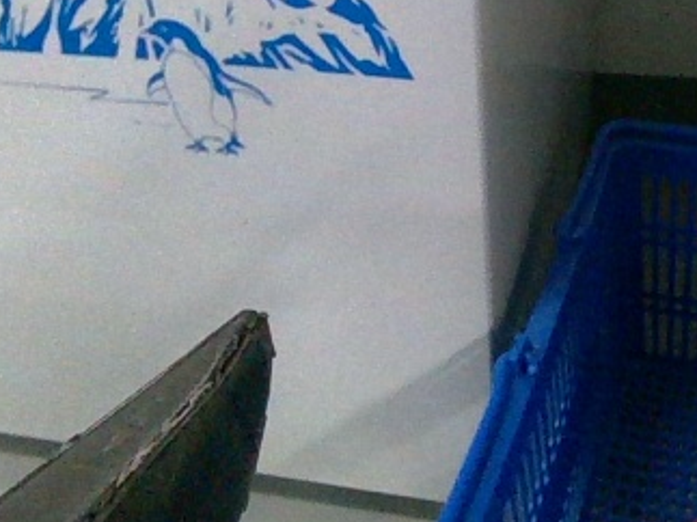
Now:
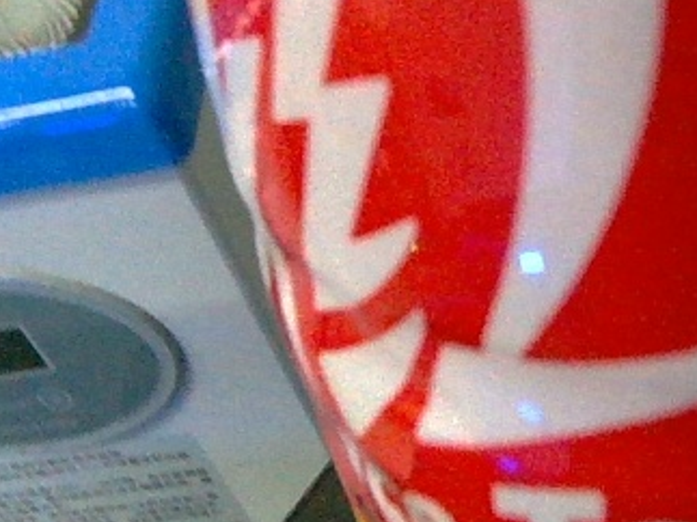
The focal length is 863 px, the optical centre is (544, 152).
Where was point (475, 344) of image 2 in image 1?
moved
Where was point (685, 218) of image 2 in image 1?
out of view
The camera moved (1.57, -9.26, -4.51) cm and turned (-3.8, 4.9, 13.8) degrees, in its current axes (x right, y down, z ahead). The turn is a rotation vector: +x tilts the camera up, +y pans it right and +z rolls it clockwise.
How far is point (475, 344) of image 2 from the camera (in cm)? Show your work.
Match in image 1: it moved, so can't triangulate
Estimated depth ~ 5.7 cm
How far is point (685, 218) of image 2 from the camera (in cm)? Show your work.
Match in image 1: out of view, so can't triangulate
Estimated depth ~ 5.1 cm
